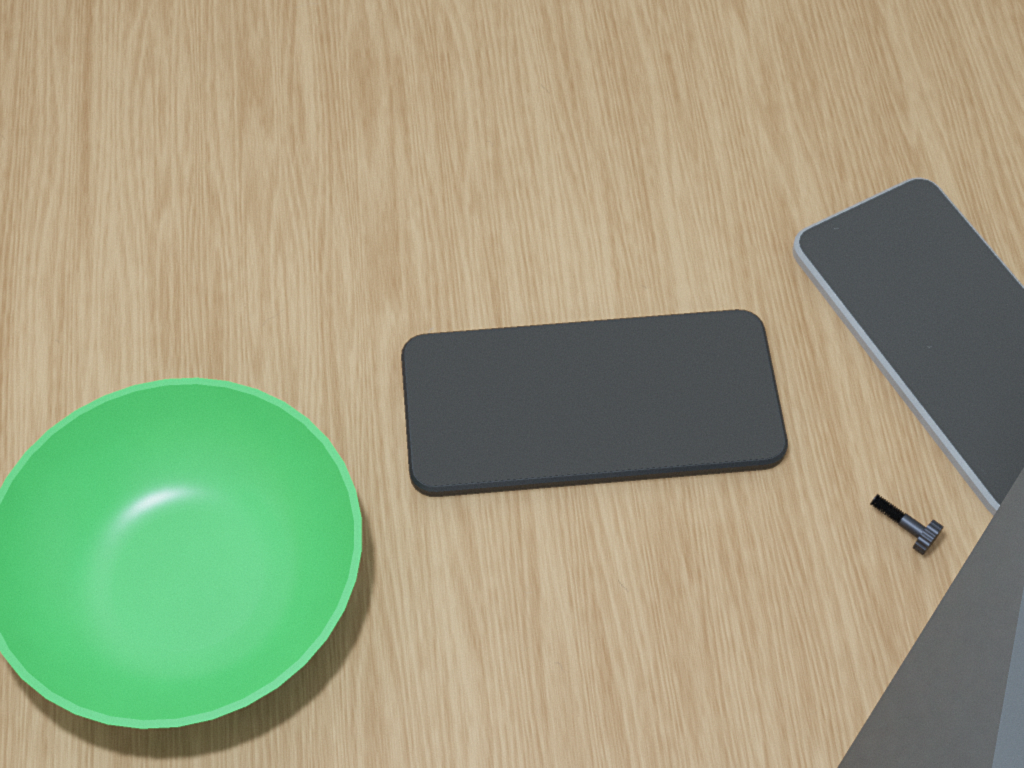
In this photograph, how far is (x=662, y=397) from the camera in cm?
66.7

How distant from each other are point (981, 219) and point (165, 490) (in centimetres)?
38.2

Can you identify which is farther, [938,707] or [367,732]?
[367,732]

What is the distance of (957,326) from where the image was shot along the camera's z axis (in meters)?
0.684

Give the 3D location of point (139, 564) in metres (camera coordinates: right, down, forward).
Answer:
(-0.149, 0.072, 0.633)

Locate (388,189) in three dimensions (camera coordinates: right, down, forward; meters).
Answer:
(-0.057, -0.090, 0.730)

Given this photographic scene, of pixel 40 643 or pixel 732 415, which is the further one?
pixel 732 415

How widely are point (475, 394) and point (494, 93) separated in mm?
170

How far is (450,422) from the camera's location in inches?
26.00

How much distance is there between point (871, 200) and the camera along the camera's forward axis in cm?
71.8

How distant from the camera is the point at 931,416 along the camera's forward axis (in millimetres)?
662

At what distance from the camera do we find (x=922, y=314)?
2.255ft

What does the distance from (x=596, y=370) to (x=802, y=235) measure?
0.117 m

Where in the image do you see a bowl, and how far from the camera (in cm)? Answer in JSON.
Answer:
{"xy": [174, 552], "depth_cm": 63.5}

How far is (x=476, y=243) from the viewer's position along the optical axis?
71.6 centimetres

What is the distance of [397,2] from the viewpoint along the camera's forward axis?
2.585 ft

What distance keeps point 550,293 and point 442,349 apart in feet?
0.192

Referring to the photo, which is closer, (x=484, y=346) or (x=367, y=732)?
(x=367, y=732)
